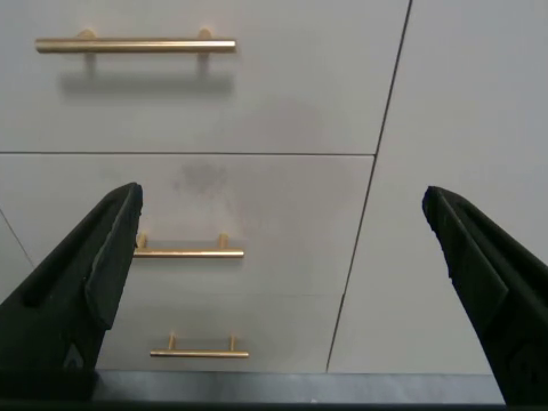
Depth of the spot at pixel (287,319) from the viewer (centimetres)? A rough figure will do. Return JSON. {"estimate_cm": 62}
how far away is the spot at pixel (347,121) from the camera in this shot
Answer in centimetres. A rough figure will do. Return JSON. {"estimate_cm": 36}
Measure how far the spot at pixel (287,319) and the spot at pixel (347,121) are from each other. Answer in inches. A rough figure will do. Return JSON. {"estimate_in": 15}
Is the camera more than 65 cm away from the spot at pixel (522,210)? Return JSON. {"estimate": false}
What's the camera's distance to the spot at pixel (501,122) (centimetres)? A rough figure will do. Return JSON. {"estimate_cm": 38}
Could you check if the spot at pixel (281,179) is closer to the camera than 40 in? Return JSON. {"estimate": true}
